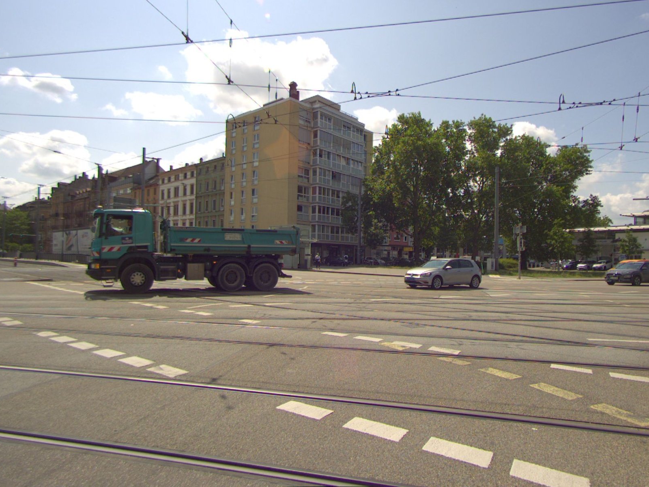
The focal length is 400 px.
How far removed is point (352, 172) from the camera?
2590 inches

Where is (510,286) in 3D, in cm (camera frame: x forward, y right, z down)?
(1843, 866, 194)

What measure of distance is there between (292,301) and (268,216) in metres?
48.4

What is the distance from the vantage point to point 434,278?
1853 centimetres

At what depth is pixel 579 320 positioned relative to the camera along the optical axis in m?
8.81

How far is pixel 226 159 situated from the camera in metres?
66.2

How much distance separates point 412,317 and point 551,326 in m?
2.79

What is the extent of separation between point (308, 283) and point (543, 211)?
4315cm

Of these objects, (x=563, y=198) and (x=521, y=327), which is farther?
(x=563, y=198)

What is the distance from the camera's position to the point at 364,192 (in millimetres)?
54981

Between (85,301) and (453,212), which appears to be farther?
(453,212)

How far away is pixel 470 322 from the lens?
8.36 m

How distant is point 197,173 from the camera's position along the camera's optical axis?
2851 inches

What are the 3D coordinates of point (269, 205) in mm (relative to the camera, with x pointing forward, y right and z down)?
(58802, -8149, -5289)

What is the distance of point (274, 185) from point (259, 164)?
4.82m

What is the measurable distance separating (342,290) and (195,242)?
5.72 meters

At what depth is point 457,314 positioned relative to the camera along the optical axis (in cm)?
958

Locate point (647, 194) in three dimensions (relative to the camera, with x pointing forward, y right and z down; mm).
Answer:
(29478, 24087, -3542)

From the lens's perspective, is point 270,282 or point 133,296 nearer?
point 133,296

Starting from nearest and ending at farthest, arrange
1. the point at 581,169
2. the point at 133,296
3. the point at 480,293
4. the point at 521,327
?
the point at 521,327 → the point at 133,296 → the point at 480,293 → the point at 581,169

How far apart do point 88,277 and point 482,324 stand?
18848 millimetres

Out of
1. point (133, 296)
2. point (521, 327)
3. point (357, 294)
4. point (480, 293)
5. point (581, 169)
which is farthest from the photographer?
point (581, 169)

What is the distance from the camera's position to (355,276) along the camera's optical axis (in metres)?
23.4
